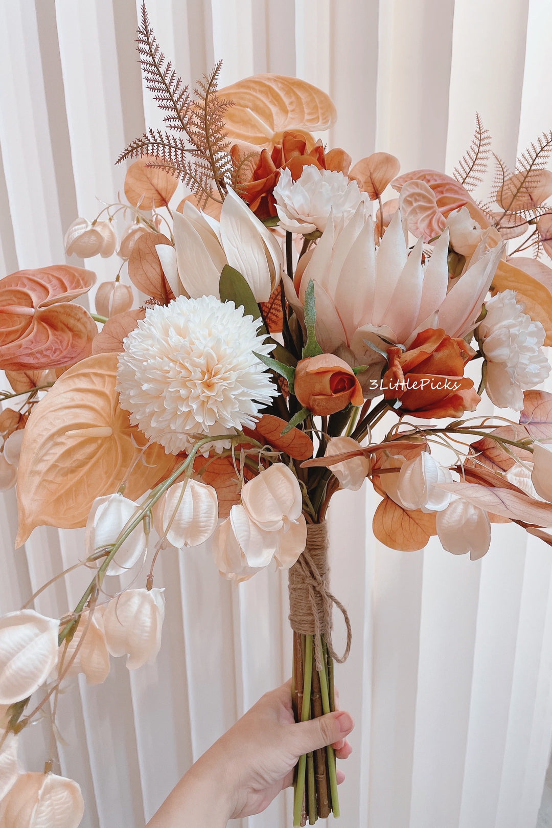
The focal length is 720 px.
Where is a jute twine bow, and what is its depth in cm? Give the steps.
Position in the image: (315, 595)
Endpoints: (308, 525), (321, 667)
Span in the image = sqrt((321 - 308)^2 + (667 - 525)^2) = 143 px
Physical span: about 13.3 cm
Depth = focal length * physical span / span in the image = 720 * 13.3 / 143 = 67.0 cm
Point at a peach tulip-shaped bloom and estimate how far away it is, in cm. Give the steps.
Position in the image: (386, 287)
Endpoints: (285, 289), (487, 287)
Span in the image = sqrt((487 - 285)^2 + (289 - 287)^2) = 202 px
Physical span: about 14.0 cm
Depth = focal length * physical span / span in the image = 720 * 14.0 / 202 = 49.9 cm
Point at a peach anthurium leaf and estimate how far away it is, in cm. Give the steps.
Position in the image: (81, 449)
Endpoints: (20, 544), (116, 355)
Span in the image = sqrt((116 - 20)^2 + (544 - 355)^2) = 212 px
Physical span: about 15.5 cm
Depth = focal length * physical span / span in the image = 720 * 15.5 / 212 = 52.6 cm
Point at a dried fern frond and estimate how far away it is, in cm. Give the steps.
Position in the image: (187, 120)
Endpoints: (142, 2), (215, 199)
Span in the image = sqrt((215 - 142)^2 + (199 - 2)^2) = 210 px
Physical span: about 15.6 cm
Depth = focal length * physical span / span in the image = 720 * 15.6 / 210 = 53.5 cm
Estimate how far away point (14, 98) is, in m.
0.975
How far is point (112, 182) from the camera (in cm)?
96.7
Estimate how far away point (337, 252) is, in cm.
50.2
